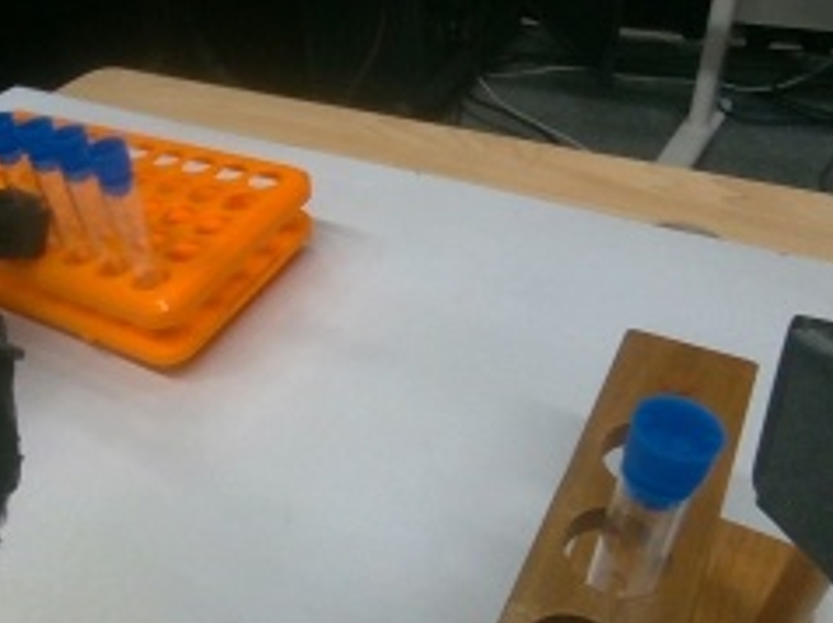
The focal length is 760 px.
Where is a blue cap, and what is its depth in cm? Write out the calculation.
Position in the image: (677, 432)
Endpoints: (642, 502), (692, 402)
Apparent span = sqrt((692 - 642)^2 + (502 - 402)^2) = 112 px
Actual span ≈ 2.2 cm
Depth = focal length * actual span / apparent span = 760 * 2.2 / 112 = 14.9 cm
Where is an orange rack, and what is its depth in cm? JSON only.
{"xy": [229, 222], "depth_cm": 36.8}
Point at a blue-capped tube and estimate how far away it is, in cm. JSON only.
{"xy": [110, 152], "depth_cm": 29.6}
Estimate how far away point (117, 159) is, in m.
0.291
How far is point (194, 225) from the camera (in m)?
0.366
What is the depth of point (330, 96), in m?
1.745
